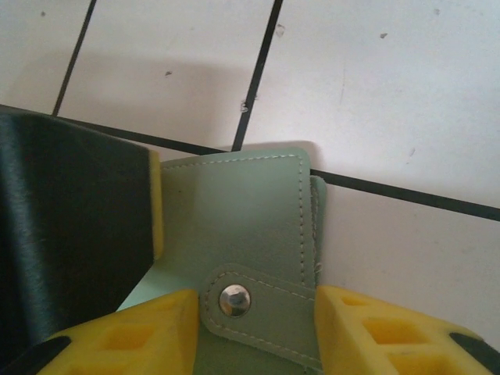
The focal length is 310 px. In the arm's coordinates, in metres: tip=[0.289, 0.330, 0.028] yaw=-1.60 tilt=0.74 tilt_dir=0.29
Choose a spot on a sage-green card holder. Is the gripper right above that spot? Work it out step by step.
Sage-green card holder: pixel (244, 211)
Going straight down, the gripper lands at: (257, 304)
Gap right in the picture ≈ -0.005 m
Gap up in the picture ≈ 0.030 m
Picture right, in the arm's axes = (cos(yaw), sin(yaw)) = (cos(-1.60), sin(-1.60)) = (-0.029, -1.000)
Picture up, in the arm's axes = (-sin(yaw), cos(yaw)) = (1.000, -0.029)
Move = gap right · picture right + gap up · picture up = -0.005 · (-0.029, -1.000) + 0.030 · (1.000, -0.029) = (0.030, 0.004) m
Target = tip + move = (0.289, 0.330) + (0.030, 0.004) = (0.319, 0.334) m
Length of the move = √(0.030² + 0.004²) = 0.030 m
Lined up (within 0.02 m)? 0.030 ≥ 0.02, so no
